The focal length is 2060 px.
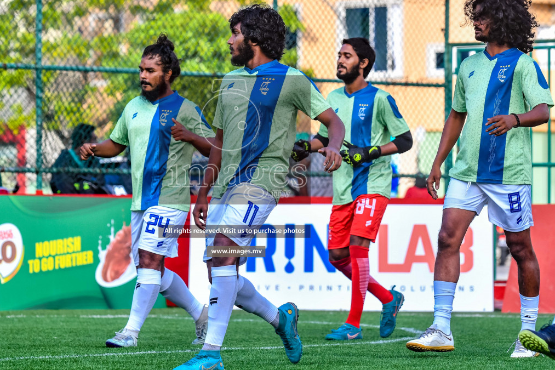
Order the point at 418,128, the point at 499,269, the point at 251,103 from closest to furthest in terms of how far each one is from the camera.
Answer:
the point at 251,103 < the point at 418,128 < the point at 499,269

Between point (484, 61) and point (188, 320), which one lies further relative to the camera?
point (188, 320)

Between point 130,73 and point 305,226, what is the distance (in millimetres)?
2608

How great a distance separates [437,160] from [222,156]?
6.14ft

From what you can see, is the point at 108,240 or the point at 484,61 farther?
the point at 108,240

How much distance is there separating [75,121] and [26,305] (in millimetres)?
2578

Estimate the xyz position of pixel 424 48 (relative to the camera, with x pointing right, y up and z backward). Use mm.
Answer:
(2070, 1916, -29033)

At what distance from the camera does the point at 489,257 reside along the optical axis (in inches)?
845

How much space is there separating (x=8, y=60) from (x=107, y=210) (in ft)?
6.79

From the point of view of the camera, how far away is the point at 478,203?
494 inches

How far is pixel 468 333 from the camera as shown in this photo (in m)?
16.0

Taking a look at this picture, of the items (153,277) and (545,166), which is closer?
(153,277)

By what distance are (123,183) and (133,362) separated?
11166 mm

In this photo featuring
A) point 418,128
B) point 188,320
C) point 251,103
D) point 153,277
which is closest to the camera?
point 251,103

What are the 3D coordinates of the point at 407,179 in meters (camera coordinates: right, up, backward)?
(1.66, 0.07, -26.38)

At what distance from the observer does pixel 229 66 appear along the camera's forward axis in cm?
2589

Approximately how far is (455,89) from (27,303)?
9.07 metres

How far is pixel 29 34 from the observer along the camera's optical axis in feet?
84.6

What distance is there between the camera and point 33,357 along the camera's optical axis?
1219 cm

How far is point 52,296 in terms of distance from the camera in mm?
21358

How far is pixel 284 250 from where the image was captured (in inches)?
857

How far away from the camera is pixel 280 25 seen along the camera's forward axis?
11.4m

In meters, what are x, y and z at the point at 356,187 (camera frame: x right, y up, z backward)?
(0.62, -0.02, -16.25)
